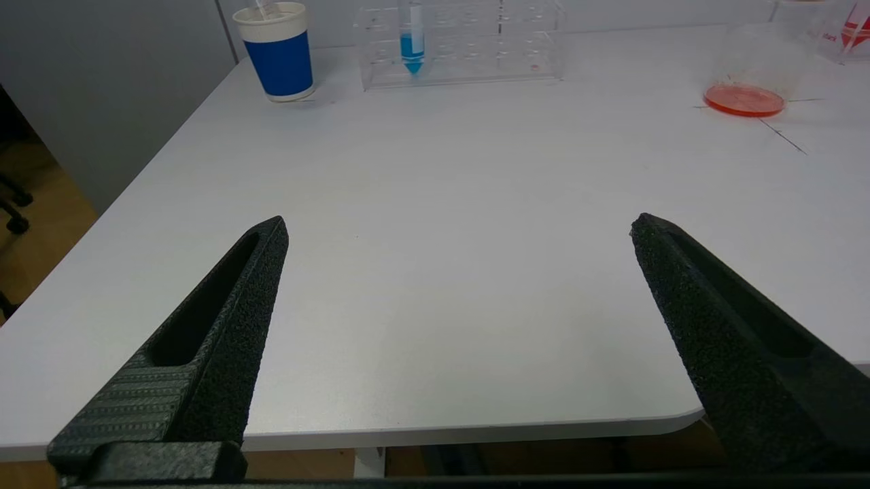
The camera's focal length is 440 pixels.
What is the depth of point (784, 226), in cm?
30.5
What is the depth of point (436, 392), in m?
0.229
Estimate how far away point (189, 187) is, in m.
0.393
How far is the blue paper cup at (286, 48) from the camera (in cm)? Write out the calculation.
Real size ≈ 6.8 cm
Opposite edges: (248, 53), (309, 46)
Size in the image = √((309 − 248)² + (53 − 46)²) = 61 px
Distance = focal length × real size ÷ size in the image = 440 × 6.8 ÷ 61 = 49.0 cm
